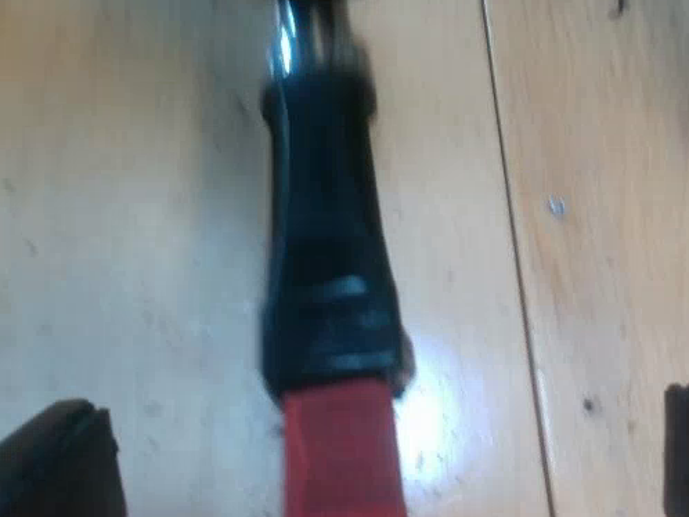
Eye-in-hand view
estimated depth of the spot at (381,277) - 15cm
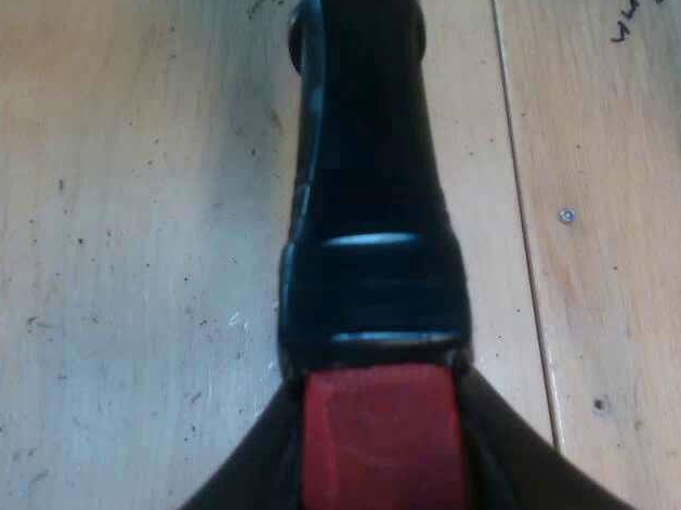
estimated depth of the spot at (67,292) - 24cm
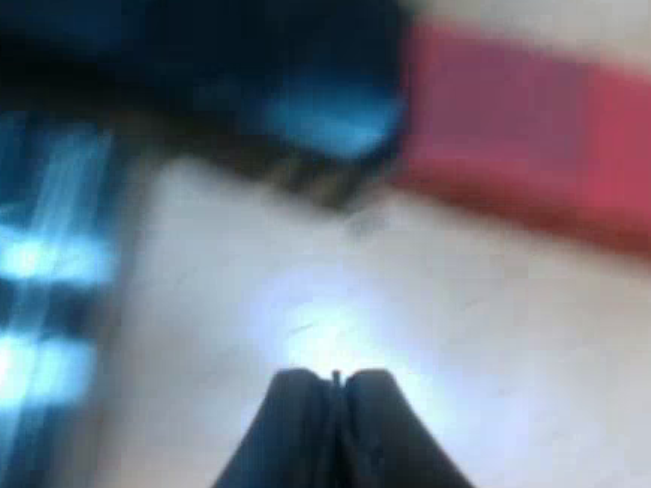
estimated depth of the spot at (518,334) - 30cm
